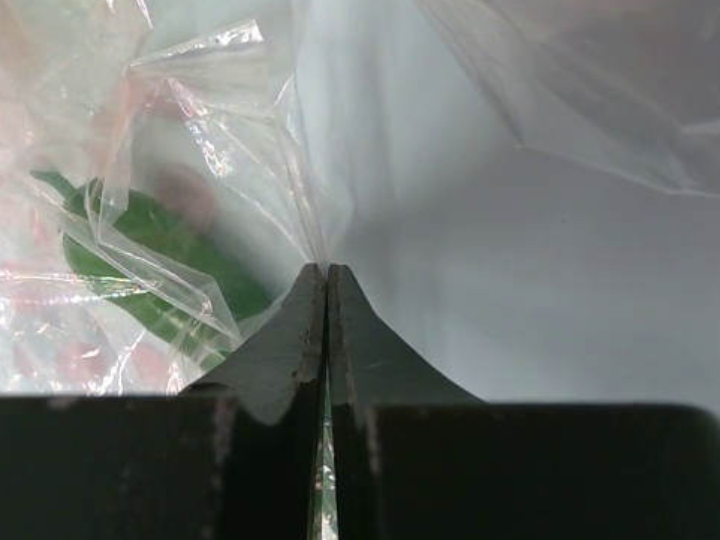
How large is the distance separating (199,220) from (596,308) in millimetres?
105

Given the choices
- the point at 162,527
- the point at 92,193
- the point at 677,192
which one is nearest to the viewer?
the point at 162,527

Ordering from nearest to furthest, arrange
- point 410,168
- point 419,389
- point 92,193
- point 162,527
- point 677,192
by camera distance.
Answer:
point 162,527 → point 419,389 → point 677,192 → point 410,168 → point 92,193

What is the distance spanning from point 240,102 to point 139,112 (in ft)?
0.119

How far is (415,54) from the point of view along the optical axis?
0.119m

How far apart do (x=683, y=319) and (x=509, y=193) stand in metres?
0.040

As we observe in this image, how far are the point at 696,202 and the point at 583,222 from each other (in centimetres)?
1.9

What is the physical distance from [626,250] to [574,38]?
0.134 ft

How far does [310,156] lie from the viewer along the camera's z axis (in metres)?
0.141

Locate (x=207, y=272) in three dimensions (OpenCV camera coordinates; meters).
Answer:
(-0.045, 0.000, 0.165)

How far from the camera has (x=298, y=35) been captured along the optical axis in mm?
131

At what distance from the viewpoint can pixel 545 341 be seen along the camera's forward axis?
0.421ft

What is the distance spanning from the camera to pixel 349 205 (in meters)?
0.141

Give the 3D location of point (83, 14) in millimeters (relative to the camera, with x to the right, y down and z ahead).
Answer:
(-80, -74, 158)

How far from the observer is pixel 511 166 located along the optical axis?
0.118m

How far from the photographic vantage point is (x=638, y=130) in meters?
0.106

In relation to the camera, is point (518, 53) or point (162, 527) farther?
point (518, 53)

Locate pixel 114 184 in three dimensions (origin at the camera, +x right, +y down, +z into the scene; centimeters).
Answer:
(-7.6, -2.7, 17.2)

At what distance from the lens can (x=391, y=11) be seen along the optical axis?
119 mm

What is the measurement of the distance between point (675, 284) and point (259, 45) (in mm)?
104

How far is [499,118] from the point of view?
116 millimetres

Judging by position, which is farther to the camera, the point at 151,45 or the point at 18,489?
the point at 151,45

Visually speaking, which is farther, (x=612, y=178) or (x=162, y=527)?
(x=612, y=178)
